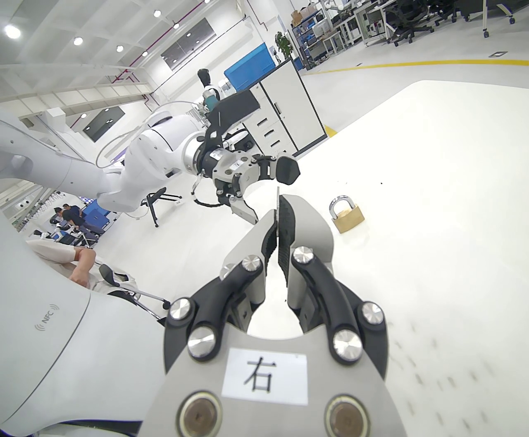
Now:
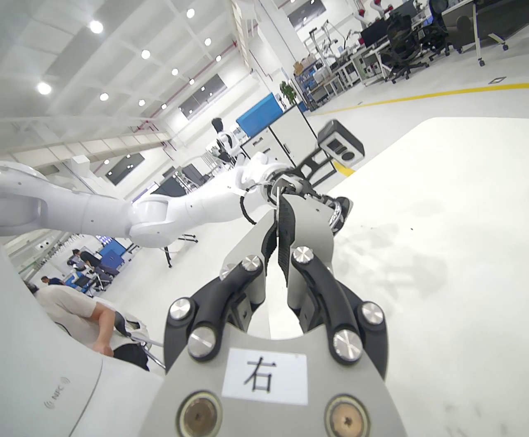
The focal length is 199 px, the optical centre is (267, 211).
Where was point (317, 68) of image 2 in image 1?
[317, 20]
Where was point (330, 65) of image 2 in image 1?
[331, 18]
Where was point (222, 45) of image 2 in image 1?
out of view
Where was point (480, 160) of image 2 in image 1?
[454, 121]
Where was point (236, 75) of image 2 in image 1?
[226, 21]
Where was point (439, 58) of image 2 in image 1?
[445, 23]
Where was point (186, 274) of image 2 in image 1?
[172, 234]
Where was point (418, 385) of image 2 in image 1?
hidden
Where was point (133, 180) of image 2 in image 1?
[113, 137]
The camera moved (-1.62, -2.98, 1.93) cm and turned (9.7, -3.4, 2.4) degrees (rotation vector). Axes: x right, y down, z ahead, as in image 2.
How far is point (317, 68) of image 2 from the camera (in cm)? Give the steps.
Same point in image 1: (317, 20)
Lens distortion: too large to triangulate
Depth by eye ~ 477.8 cm
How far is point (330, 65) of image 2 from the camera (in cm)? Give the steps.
Same point in image 1: (331, 18)
Lens distortion: too large to triangulate
Depth by eye ~ 466.0 cm
